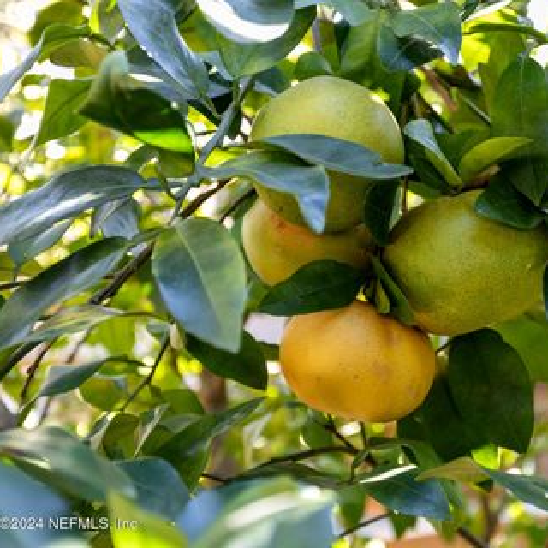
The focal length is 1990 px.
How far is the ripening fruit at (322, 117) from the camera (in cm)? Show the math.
Endpoints: (327, 76), (327, 232)
Physical size ≈ 6.8 cm
Apparent size = 232 - 76 = 156 px
Distance from the camera = focal length · physical size / apparent size = 1990 · 6.8 / 156 = 86.7 cm
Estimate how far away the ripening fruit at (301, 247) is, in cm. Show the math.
Endpoints: (241, 229), (368, 262)
Physical size ≈ 6.0 cm
Apparent size = √((368 - 241)² + (262 - 229)²) = 131 px
Distance from the camera = focal length · physical size / apparent size = 1990 · 6.0 / 131 = 91.1 cm
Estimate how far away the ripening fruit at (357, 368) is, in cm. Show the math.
Endpoints: (278, 362), (436, 362)
Physical size ≈ 7.0 cm
Apparent size = 436 - 278 = 158 px
Distance from the camera = focal length · physical size / apparent size = 1990 · 7.0 / 158 = 88.2 cm
